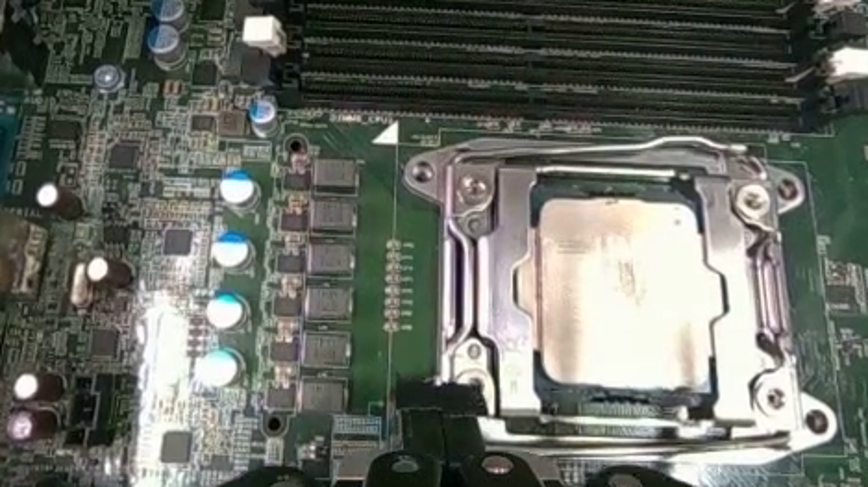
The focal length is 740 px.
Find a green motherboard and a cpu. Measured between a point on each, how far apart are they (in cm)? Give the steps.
Green motherboard: pixel (139, 147), depth ≈ 18.7 cm
Cpu: pixel (622, 295), depth ≈ 17.3 cm
Gap across the image ≈ 12.4 cm
Depth gap = 18.7 − 17.3 = 1.4 cm
Straight-line distance = √(gap across the image² + depth gap²) = √(12.4² + 1.4²) = 12.5 cm
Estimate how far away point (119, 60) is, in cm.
19.4
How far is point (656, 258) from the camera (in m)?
0.18
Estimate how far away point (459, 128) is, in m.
0.19
